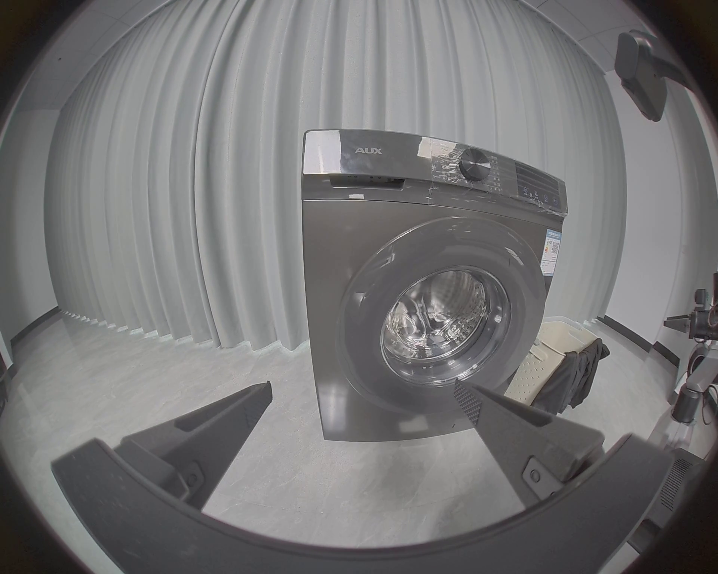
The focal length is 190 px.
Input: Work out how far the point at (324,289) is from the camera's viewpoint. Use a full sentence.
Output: Along the camera's viewing axis, the point at (324,289) is 0.36 m out.
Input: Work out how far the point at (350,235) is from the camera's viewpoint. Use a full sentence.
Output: Along the camera's viewing axis, the point at (350,235) is 0.33 m out.
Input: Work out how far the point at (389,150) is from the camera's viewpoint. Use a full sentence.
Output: Along the camera's viewing axis, the point at (389,150) is 0.28 m out.
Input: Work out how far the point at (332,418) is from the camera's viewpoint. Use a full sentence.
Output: Along the camera's viewing axis, the point at (332,418) is 0.49 m out.
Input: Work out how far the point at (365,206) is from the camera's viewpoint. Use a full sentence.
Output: Along the camera's viewing axis, the point at (365,206) is 0.31 m out.
